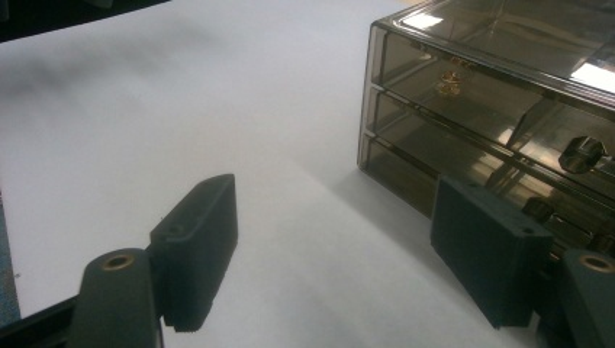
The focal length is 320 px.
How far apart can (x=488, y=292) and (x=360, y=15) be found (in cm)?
43.7

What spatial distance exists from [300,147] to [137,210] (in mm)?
128

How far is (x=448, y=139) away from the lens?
0.526ft

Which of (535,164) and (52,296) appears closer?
(535,164)

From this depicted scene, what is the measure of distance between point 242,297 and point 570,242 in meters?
0.157

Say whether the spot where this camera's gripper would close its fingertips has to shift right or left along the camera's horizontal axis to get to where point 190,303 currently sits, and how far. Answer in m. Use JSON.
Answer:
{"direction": "left", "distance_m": 0.035}

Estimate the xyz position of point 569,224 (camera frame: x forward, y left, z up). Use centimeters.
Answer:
(13.1, -11.0, -2.1)

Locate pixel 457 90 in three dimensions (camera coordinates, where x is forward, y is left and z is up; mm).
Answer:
(145, -69, 38)

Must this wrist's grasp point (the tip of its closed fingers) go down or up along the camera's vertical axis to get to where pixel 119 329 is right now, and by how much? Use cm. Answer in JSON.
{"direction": "down", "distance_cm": 1.8}

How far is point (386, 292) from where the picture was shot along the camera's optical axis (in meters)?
0.169

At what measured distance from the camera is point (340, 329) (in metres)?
0.158

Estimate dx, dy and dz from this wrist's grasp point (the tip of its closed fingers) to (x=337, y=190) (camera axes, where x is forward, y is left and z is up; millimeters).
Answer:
(109, -12, -5)

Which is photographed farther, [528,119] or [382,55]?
[382,55]

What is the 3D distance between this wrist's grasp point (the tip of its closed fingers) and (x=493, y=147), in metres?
0.084

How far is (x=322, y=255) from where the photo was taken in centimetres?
18.6

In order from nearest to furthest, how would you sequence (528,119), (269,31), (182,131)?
(528,119) < (182,131) < (269,31)

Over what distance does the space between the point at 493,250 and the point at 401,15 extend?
13.4 cm

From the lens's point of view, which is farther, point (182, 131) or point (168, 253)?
point (182, 131)

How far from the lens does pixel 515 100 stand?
0.127 metres

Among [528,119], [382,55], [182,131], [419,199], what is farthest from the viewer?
[182,131]

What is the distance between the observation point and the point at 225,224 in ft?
0.288

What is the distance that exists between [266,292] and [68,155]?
0.212 m

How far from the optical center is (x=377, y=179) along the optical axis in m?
0.222

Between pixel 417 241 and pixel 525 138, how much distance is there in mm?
85

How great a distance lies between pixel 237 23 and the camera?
1.425ft

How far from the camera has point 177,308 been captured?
7.0cm

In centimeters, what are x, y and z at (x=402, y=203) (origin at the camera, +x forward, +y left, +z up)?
(21.0, -6.4, -2.0)
